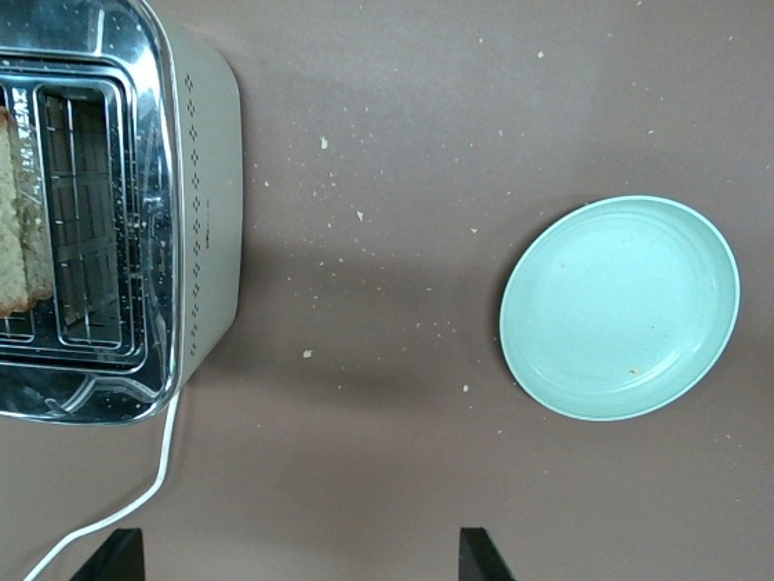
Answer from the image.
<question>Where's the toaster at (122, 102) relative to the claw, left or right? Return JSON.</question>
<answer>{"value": "left"}</answer>
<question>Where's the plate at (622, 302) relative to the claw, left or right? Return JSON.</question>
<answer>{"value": "right"}</answer>
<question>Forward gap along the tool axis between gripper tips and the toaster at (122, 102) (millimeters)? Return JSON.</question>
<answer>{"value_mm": 115}</answer>
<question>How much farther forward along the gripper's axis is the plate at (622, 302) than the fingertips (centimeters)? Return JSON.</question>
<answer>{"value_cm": 30.8}</answer>
